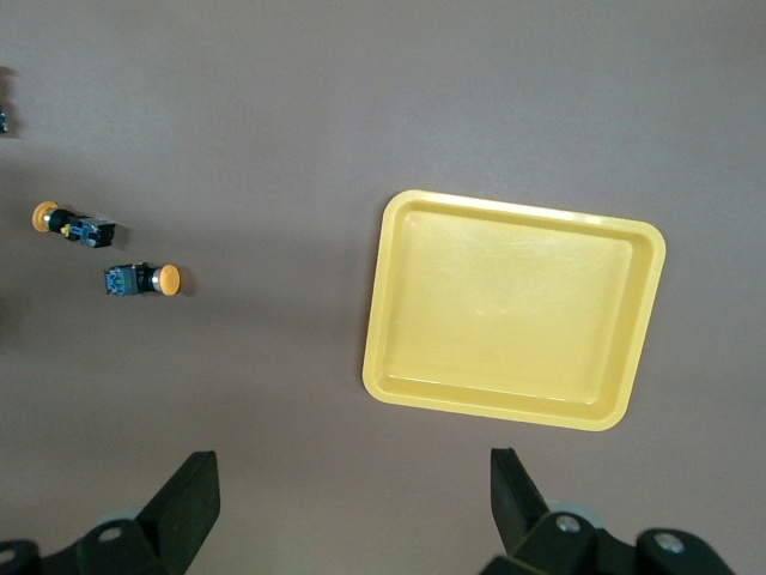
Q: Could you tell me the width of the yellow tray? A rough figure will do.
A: About 33 cm
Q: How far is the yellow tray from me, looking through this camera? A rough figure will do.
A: About 58 cm
